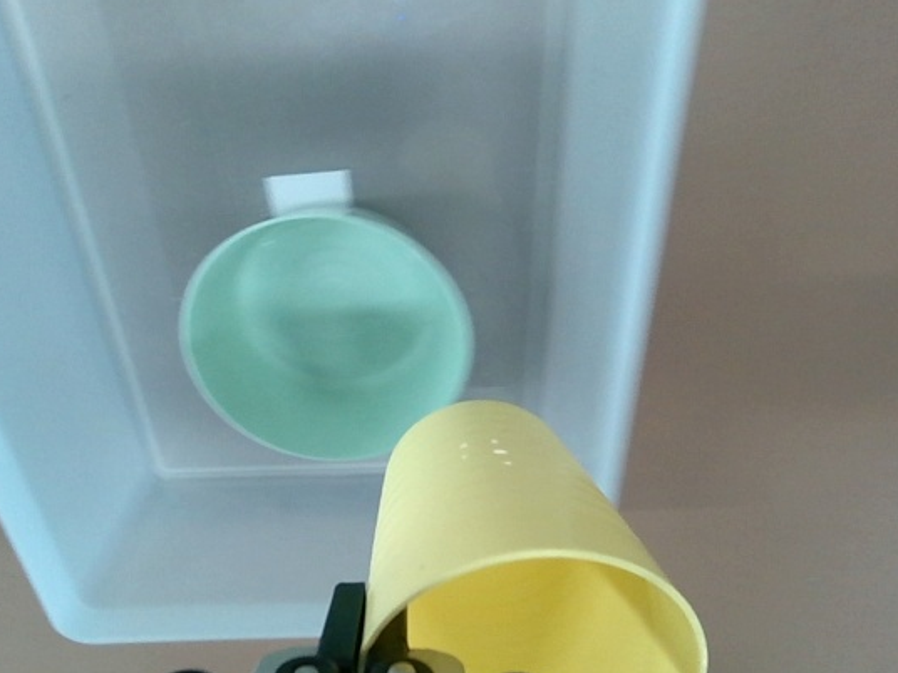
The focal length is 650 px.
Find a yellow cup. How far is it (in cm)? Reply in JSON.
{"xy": [490, 553], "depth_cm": 12.3}
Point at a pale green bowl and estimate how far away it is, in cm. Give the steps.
Pixel: (325, 330)
Opposite edges: (218, 412), (429, 253)
Size in pixels = √((429 - 218)² + (412 - 253)²) = 264 px
True size ≈ 12.6 cm
Distance = focal length · true size / size in pixels = 650 · 12.6 / 264 = 31.0 cm
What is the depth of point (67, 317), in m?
0.292
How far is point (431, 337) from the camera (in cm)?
32.5
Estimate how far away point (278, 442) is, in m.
0.334
